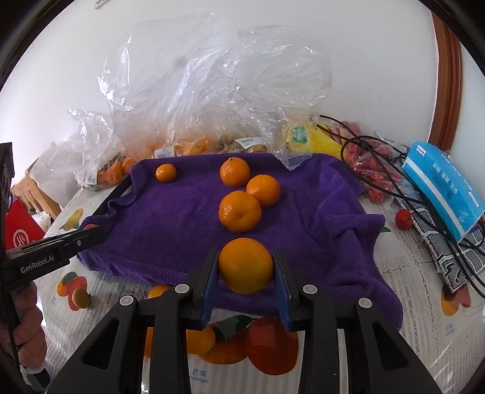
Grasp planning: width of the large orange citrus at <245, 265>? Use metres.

Close to 0.030 metres.

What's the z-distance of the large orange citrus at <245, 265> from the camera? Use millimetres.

Maybe 98 millimetres.

